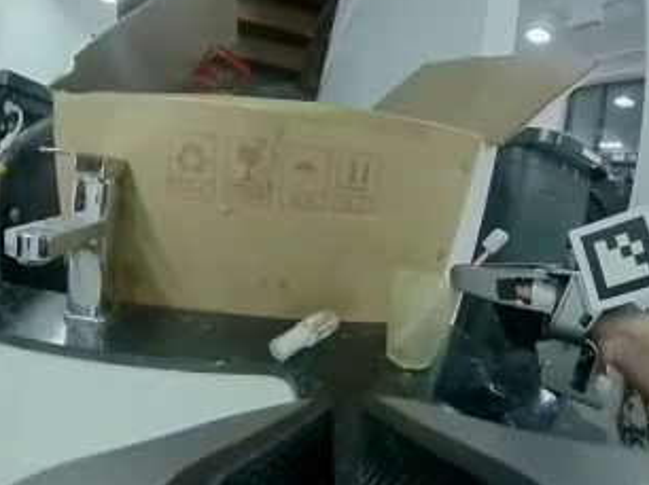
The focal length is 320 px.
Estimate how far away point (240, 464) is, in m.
0.066
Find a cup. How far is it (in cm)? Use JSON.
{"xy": [416, 314], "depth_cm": 33.2}
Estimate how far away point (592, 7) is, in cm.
233.2
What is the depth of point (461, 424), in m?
0.083
